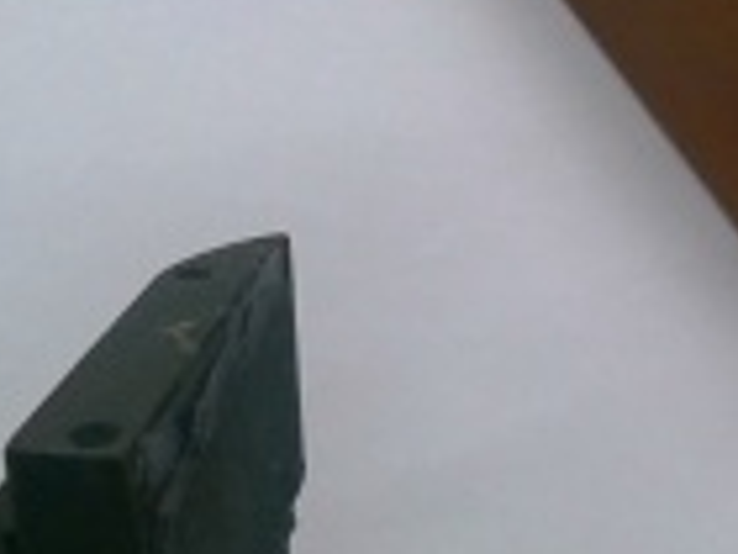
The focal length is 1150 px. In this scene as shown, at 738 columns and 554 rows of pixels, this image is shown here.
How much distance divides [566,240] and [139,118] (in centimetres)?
8.4

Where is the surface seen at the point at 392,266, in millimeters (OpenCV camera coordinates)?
(5, -2, 207)

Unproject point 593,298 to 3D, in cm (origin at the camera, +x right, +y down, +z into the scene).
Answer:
(4.1, 0.4, 20.6)

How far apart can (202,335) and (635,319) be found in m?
0.13

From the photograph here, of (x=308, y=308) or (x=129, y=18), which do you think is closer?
(x=308, y=308)

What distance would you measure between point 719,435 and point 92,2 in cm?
15.2

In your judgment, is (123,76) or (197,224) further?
(123,76)

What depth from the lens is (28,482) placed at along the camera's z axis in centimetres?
7.2

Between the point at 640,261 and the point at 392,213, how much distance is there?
47 mm

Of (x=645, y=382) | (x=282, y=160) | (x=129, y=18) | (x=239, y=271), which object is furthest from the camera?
(x=129, y=18)

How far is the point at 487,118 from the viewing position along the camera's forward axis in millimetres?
233

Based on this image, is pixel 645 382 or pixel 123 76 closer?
pixel 645 382

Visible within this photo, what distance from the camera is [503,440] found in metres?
0.19

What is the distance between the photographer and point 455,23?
0.821 ft

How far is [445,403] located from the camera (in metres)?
0.19

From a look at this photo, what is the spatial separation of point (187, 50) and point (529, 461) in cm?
11.1

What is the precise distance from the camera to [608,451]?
0.19 metres

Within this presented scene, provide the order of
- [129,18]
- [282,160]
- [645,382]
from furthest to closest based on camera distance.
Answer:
[129,18], [282,160], [645,382]

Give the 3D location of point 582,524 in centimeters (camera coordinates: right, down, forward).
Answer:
(3.4, 3.9, 17.8)

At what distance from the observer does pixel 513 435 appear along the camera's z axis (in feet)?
0.61

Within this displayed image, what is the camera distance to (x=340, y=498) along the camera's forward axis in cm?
17.9

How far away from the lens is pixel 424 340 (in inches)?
7.80
